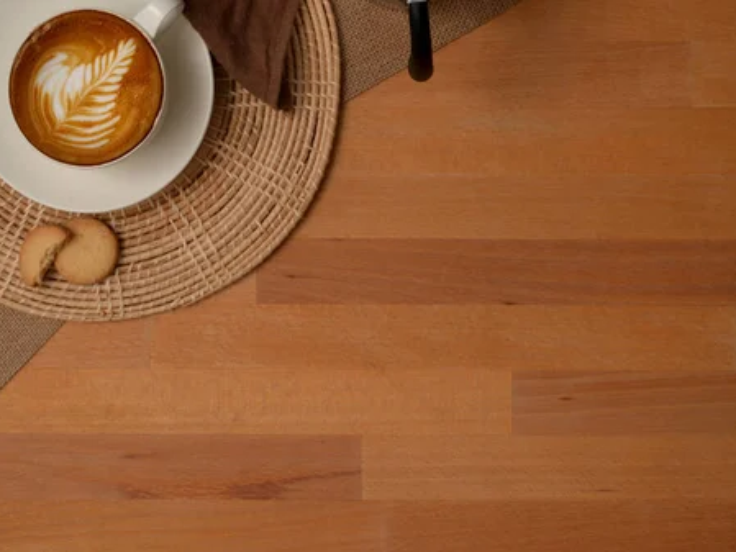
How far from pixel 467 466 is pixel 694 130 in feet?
1.21

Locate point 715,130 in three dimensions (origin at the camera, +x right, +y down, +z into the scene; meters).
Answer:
(0.32, -0.13, 0.88)

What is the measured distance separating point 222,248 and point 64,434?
0.22 m

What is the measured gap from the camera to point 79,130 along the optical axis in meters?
0.75

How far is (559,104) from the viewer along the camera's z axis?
34.6 inches

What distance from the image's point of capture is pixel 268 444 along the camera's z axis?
2.89 feet

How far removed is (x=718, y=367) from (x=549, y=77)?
1.01ft

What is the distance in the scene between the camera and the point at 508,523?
0.89 m

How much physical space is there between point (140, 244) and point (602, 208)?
0.41 metres

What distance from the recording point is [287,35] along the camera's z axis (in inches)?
32.6

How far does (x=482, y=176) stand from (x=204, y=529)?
410 millimetres

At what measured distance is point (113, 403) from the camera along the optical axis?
0.88 meters

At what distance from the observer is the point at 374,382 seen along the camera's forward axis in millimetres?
880

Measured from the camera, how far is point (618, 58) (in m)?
0.88

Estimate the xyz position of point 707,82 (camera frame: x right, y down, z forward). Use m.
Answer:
(0.31, -0.18, 0.88)

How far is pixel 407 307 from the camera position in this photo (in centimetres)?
88

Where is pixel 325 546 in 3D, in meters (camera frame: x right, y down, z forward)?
(-0.04, 0.25, 0.89)

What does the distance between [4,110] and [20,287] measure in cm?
16
